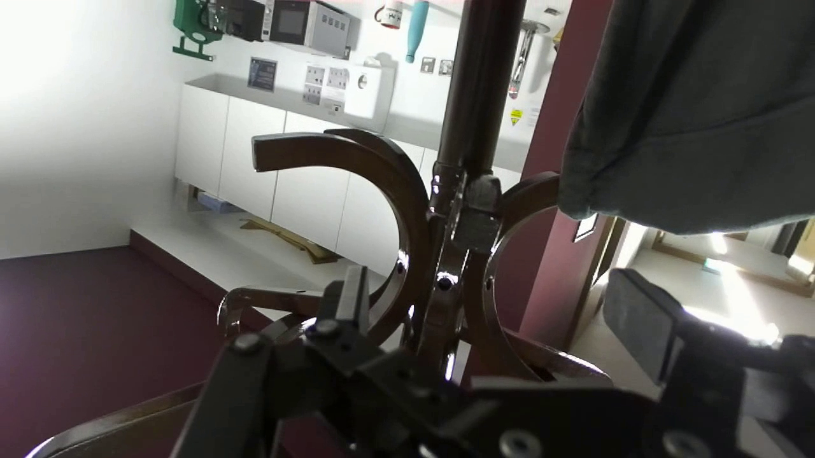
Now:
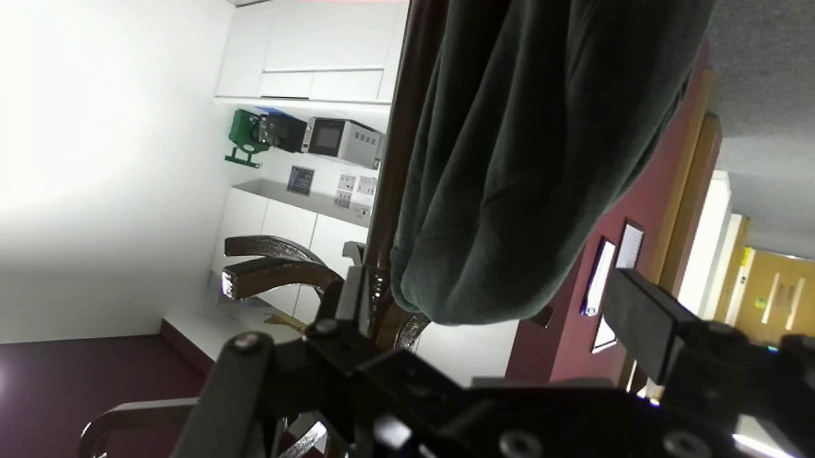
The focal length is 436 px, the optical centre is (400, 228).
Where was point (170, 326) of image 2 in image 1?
[141, 236]
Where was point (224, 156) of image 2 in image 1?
[171, 48]
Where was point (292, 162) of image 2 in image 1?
[251, 53]
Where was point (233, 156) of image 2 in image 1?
[181, 47]
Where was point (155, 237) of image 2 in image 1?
[107, 143]
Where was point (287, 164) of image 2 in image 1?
[245, 55]
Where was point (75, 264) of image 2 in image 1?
[21, 176]
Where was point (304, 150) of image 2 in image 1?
[265, 38]
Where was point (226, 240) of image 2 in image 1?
[264, 138]
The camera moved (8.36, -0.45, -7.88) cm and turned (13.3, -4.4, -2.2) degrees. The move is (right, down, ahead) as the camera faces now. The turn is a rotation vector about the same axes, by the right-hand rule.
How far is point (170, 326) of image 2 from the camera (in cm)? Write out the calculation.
Same point in image 1: (141, 236)
Lens distortion: small
Without the rotation = (141, 236) rotated by (-13.3, 4.4, 2.2) degrees = (176, 328)
Parallax in x = 176 - 170 = 6 px, too small to triangulate
Depth: about 335.9 cm
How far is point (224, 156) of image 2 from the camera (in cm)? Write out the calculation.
Same point in image 1: (171, 48)
Lens distortion: small
Without the rotation = (171, 48) rotated by (-13.3, 4.4, 2.2) degrees = (230, 155)
Parallax in x = 230 - 224 = 6 px, too small to triangulate
Depth: about 357.4 cm
